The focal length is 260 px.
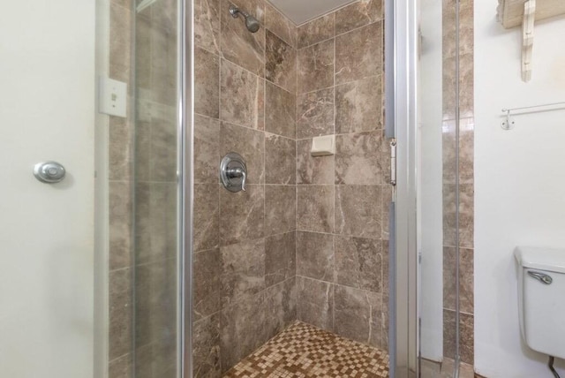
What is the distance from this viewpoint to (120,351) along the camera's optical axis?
2.48 ft

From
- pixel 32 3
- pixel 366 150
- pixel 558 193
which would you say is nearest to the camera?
pixel 32 3

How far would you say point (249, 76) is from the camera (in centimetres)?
144

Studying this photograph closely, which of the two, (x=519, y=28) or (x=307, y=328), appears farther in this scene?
(x=307, y=328)

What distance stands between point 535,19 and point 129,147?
5.49ft

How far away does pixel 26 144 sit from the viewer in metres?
0.64

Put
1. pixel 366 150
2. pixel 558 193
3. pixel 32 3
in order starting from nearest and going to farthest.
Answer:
pixel 32 3, pixel 558 193, pixel 366 150

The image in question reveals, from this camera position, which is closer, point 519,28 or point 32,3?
point 32,3

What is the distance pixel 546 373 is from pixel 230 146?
1738mm

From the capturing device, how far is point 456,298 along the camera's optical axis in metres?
1.17

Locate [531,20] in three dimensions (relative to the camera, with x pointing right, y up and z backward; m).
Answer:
(1.01, 0.68, -1.04)

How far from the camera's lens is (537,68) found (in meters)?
1.10

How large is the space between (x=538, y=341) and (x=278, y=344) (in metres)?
1.19

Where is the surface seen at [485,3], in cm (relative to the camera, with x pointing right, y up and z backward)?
(96, 87, -121)

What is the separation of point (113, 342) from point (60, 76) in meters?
0.76

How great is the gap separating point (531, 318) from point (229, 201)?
137cm

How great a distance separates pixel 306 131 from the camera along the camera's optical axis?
1.74 meters

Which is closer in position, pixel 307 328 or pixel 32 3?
pixel 32 3

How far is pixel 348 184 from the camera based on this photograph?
1.57m

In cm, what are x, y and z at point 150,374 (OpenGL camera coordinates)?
(-40, -56, -78)

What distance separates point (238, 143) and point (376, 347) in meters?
1.39

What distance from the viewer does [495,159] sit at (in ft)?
3.90

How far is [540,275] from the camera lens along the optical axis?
99cm
